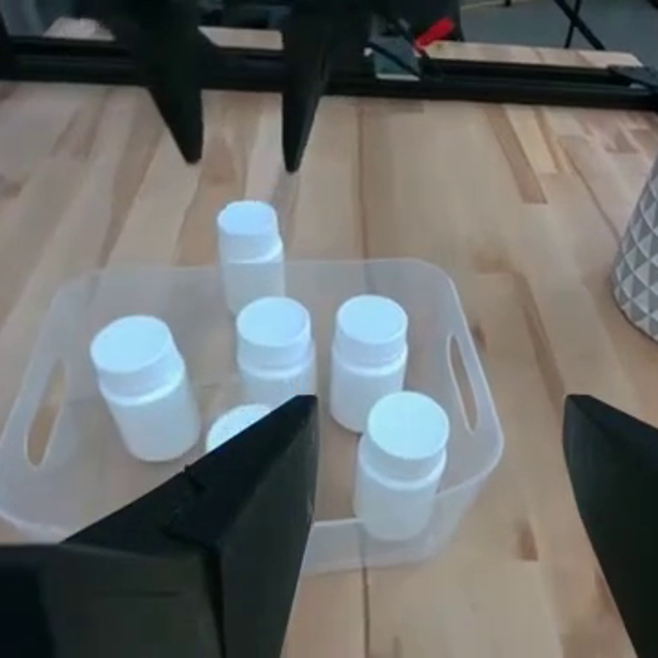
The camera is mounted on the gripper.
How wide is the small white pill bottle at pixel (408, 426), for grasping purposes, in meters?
I'd put it at 0.037 meters.

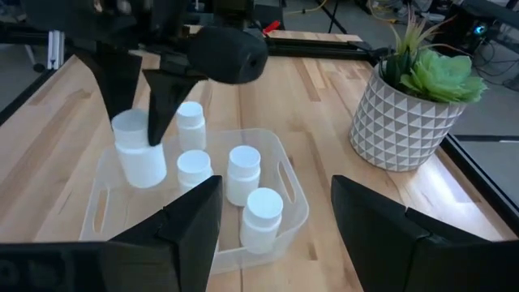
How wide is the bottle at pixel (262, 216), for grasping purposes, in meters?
I'd put it at 0.037 meters.

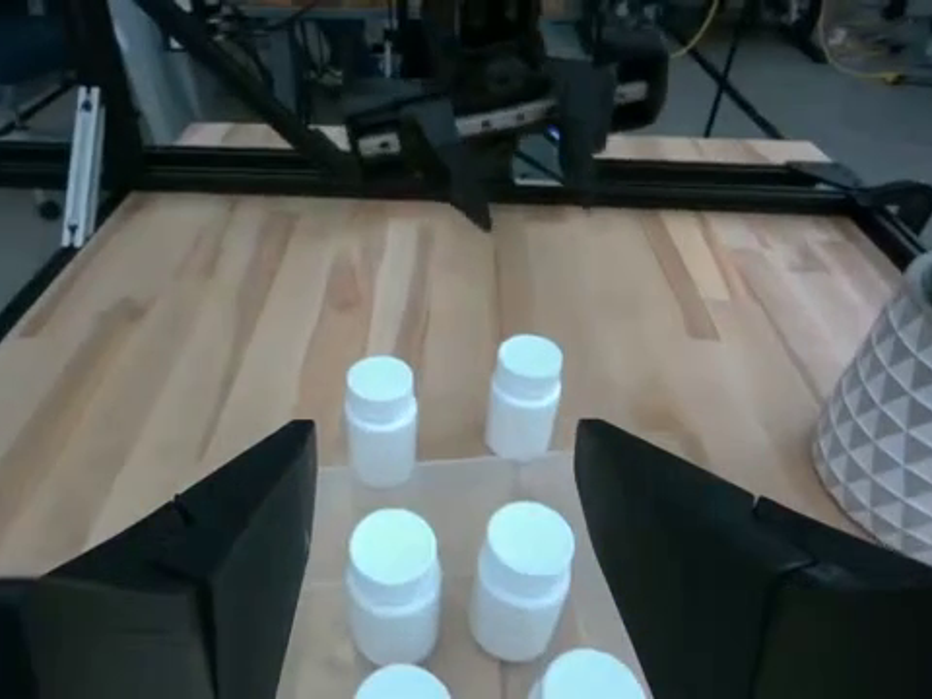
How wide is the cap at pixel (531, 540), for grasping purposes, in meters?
I'd put it at 0.034 meters.

